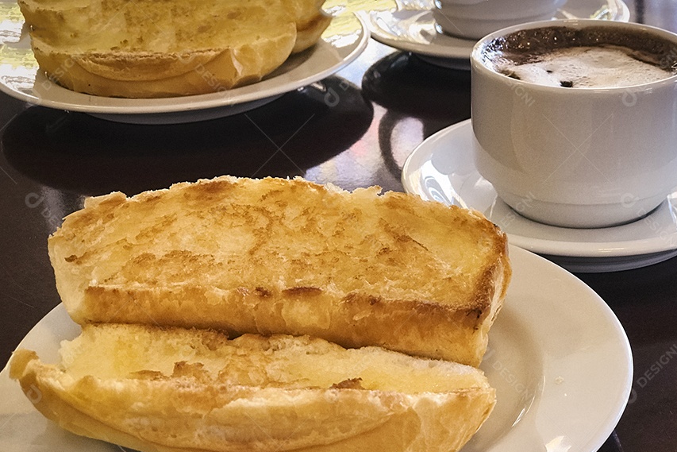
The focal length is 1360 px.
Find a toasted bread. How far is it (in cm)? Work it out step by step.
Position in the image: (260, 403)
Edges: (10, 372), (480, 424)
Size in pixels = √((480 − 10)² + (424 − 372)²) = 473 px
Actual size ≈ 13.6 cm
Distance from the camera = focal length × actual size ÷ size in pixels = 1360 × 13.6 ÷ 473 = 39.1 cm
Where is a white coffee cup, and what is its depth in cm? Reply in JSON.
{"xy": [589, 129], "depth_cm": 48.9}
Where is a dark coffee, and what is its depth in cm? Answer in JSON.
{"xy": [586, 57], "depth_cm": 53.5}
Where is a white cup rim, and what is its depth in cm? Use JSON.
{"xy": [578, 25], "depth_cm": 55.0}
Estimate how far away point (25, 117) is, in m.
0.668
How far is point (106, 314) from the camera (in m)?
0.437
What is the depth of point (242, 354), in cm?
41.9
